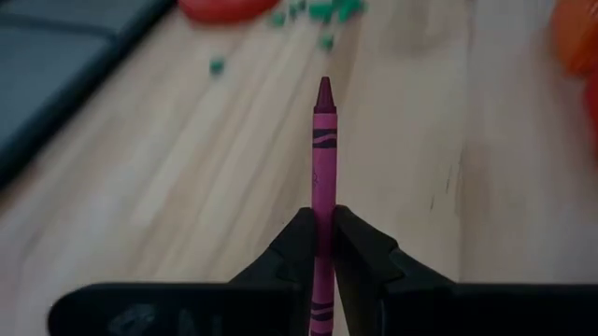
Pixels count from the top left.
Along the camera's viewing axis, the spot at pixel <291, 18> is 38.5 centimetres out.
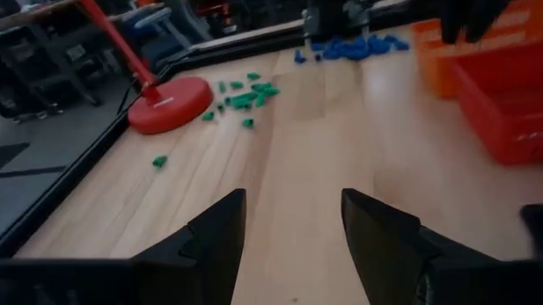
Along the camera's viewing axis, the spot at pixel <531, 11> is 33.9 centimetres out.
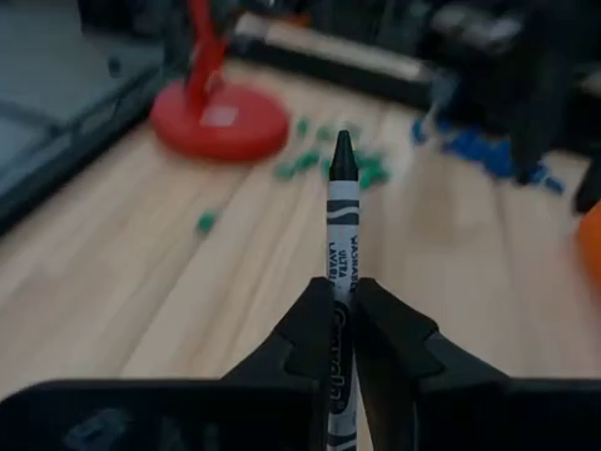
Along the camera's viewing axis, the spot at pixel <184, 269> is 30.3 centimetres out.
